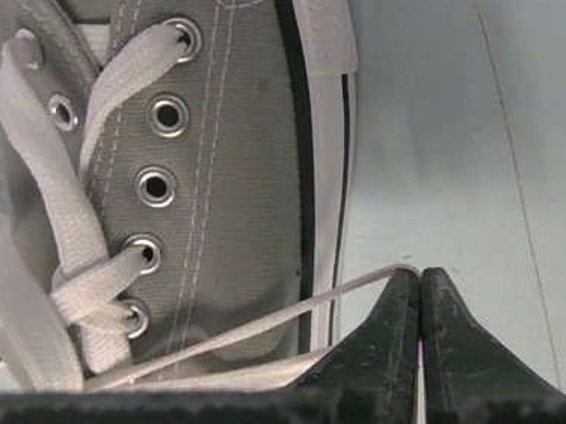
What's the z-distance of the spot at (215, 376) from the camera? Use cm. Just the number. 15.9
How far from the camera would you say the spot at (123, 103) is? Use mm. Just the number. 151
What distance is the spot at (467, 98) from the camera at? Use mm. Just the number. 161
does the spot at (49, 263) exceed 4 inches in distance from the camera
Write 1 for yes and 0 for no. 1
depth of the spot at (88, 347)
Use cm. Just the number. 15.7
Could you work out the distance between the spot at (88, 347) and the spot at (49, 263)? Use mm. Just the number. 21
